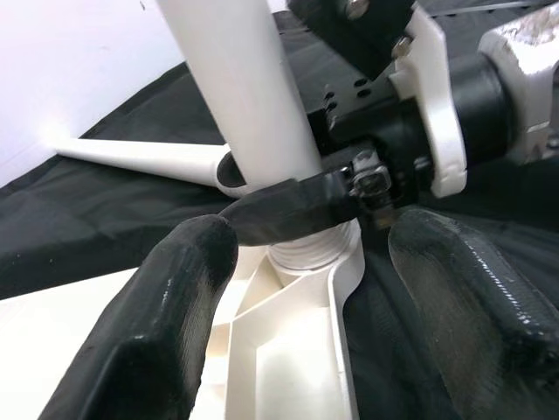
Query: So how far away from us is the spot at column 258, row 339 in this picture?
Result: 16.4 centimeters
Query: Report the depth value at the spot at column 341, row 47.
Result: 11.0 centimeters
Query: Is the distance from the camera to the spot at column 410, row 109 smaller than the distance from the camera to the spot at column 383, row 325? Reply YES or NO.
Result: YES
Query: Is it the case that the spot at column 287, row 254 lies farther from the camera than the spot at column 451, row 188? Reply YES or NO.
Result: YES
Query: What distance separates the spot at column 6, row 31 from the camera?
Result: 39.4 centimeters
